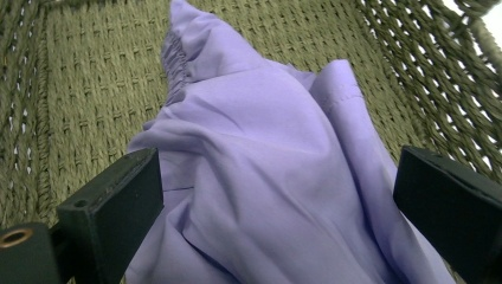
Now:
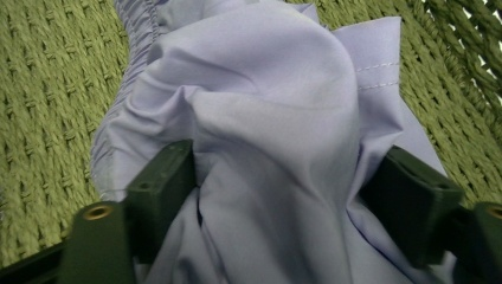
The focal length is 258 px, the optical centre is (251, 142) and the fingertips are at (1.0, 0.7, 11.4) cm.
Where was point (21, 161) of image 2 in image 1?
[71, 169]
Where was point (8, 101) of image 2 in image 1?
[65, 119]
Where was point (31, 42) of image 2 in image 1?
[90, 75]
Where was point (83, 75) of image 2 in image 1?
[128, 105]
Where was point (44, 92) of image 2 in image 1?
[95, 115]
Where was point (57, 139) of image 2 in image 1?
[102, 153]
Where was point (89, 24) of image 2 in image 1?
[137, 65]
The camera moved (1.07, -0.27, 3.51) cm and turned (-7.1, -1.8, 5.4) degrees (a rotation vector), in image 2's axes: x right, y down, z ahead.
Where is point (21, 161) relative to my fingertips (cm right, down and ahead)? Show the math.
In image 1: (71, 169)
Lens distortion: small
Without the rotation = (71, 169) rotated by (7.1, 1.8, -5.4) degrees = (86, 153)
Parallax in x = 86 − 21 = 65 px
Pixels from centre = 86 − 251 = -165 px
Depth = (focal length × move right − pixels from centre × move ahead) ÷ parallax = (258 × 1.07 − (-165) × 3.51) ÷ 65 = (276.06 − (-579.15)) ÷ 65 = 855.21 ÷ 65 = 13.2 cm
Right of the camera = (x − centre x) × depth ÷ focal length = (21 − 251) × 13.2 ÷ 258 = -11.8 cm
Down from the camera = (y − centre y) × depth ÷ focal length = (161 − 142) × 13.2 ÷ 258 = 1.0 cm
Offset = (right, down, depth) − fingertips = (-11.8, 1.0, 13.2) − (1.0, 0.7, 11.4) = (-12.8, 0.3, 1.8) cm
Would closing now pinch that exact spot? no
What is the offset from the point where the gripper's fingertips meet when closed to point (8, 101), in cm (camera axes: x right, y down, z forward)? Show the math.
In image 1: (65, 119)
Lens distortion: small
Without the rotation = (65, 119) rotated by (7.1, 1.8, -5.4) degrees = (72, 104)
Parallax in x = 72 − 8 = 64 px
Pixels from centre = 72 − 251 = -179 px
Depth = (focal length × move right − pixels from centre × move ahead) ÷ parallax = (258 × 1.07 − (-179) × 3.51) ÷ 64 = (276.06 − (-628.29)) ÷ 64 = 904.35 ÷ 64 = 14.1 cm
Right of the camera = (x − centre x) × depth ÷ focal length = (8 − 251) × 14.1 ÷ 258 = -13.3 cm
Down from the camera = (y − centre y) × depth ÷ focal length = (101 − 142) × 14.1 ÷ 258 = -2.2 cm
Offset = (right, down, depth) − fingertips = (-13.3, -2.2, 14.1) − (1.0, 0.7, 11.4) = (-14.3, -2.9, 2.7) cm
Would closing now pinch that exact spot? no
